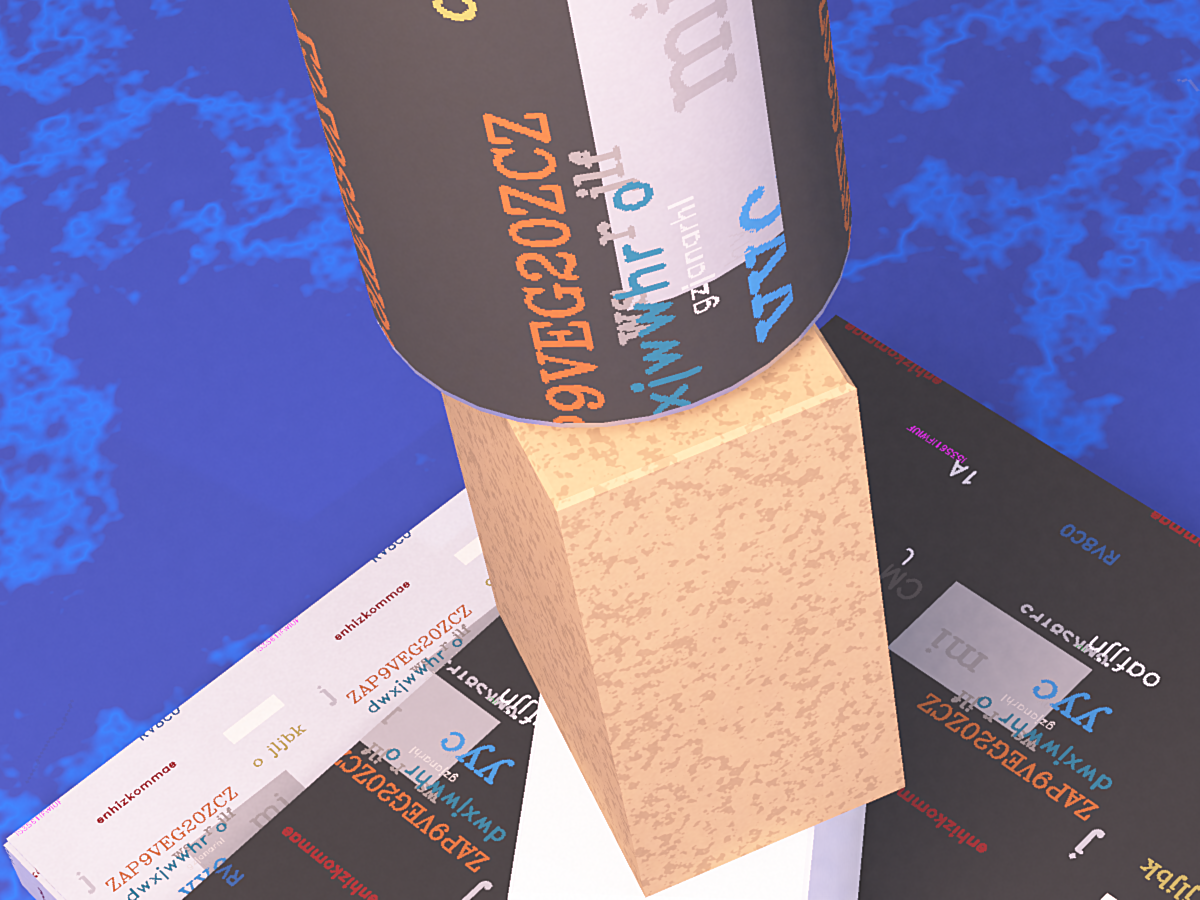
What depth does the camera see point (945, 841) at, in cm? ~61.1 centimetres
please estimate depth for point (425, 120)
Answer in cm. ~43.2 centimetres
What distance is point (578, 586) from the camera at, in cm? ~48.2 centimetres
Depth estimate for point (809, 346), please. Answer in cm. ~48.0 centimetres
